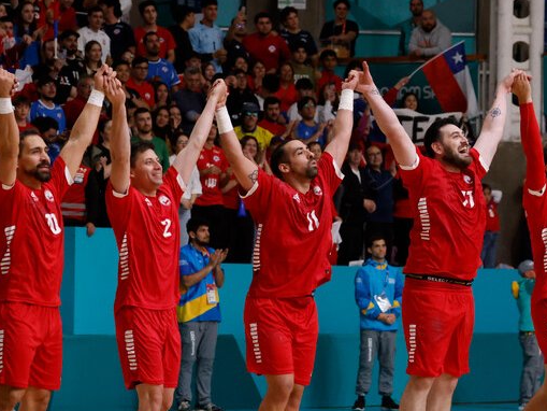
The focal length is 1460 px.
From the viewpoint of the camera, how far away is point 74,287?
55.1 feet

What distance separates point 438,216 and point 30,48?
37.0 ft

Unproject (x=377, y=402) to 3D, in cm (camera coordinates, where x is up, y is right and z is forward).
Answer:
(-259, 137, 1919)

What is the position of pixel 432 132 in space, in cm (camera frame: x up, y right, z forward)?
(50, 110, 1008)

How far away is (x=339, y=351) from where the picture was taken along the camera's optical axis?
61.6 feet

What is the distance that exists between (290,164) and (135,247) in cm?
123

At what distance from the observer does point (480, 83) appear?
22.3m

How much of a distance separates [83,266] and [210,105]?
7.74 metres

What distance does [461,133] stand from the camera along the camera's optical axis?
986cm

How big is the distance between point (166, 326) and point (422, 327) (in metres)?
1.71

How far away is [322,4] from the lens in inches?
1090

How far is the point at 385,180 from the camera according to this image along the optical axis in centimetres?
1979

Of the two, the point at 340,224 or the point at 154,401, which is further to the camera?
the point at 340,224

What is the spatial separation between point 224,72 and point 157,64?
1.45 meters

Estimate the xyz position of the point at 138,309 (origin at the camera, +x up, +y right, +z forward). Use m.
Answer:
(-0.64, -0.83, 8.99)

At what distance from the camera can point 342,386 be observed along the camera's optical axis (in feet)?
61.8

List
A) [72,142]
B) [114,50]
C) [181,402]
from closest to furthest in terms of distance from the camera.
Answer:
[72,142]
[181,402]
[114,50]

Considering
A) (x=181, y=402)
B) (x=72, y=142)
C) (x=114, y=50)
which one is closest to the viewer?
(x=72, y=142)

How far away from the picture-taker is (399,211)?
20.3m

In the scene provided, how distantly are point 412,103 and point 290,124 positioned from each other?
229 centimetres

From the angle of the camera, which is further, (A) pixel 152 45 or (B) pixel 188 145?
(A) pixel 152 45

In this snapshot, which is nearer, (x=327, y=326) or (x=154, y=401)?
(x=154, y=401)

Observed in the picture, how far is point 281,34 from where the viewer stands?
76.3 feet
